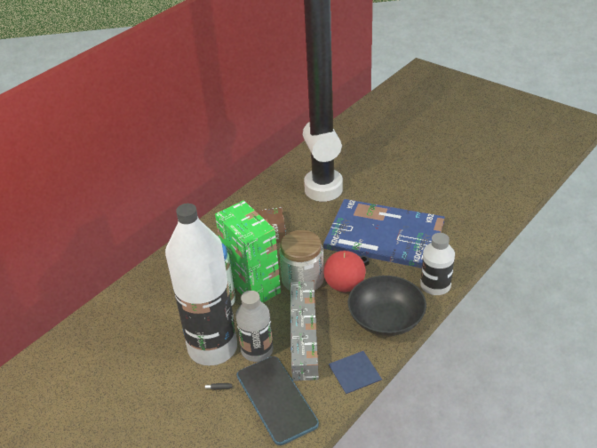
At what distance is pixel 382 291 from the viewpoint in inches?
52.85

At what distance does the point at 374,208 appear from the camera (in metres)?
1.523

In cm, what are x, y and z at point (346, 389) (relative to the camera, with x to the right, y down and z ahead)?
(7.9, 27.0, 119.9)

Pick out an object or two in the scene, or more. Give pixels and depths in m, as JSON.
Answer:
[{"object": "bowl", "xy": [386, 305], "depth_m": 1.332}, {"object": "phone", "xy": [277, 400], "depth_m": 1.182}, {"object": "tile", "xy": [354, 372], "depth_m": 1.225}, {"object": "bottle", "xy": [437, 265], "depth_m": 1.301}]

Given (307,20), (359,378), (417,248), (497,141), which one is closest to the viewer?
(359,378)

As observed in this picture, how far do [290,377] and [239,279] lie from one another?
0.221m

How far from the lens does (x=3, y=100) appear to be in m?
1.244

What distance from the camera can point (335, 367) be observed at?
123.3 centimetres

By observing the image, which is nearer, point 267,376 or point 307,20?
point 267,376

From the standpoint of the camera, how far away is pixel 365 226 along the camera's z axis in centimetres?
148.2

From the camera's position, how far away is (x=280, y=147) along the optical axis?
1952 millimetres

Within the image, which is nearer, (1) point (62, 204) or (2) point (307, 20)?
(2) point (307, 20)

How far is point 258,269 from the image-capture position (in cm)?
129.8

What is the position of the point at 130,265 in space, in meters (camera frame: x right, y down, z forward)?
(-0.385, 0.094, 1.666)

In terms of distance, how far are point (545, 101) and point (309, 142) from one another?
683 millimetres

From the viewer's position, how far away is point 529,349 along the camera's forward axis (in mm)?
2201

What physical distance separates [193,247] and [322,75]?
18.73 inches

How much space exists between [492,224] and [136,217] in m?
0.762
